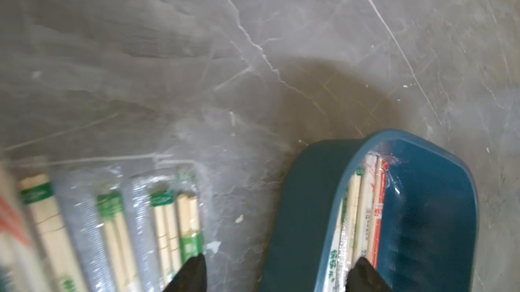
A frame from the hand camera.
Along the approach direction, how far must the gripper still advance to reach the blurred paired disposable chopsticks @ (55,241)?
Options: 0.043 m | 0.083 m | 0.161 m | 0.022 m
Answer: 0.022 m
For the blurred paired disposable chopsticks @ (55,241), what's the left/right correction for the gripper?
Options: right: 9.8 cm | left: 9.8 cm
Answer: left: 9.8 cm
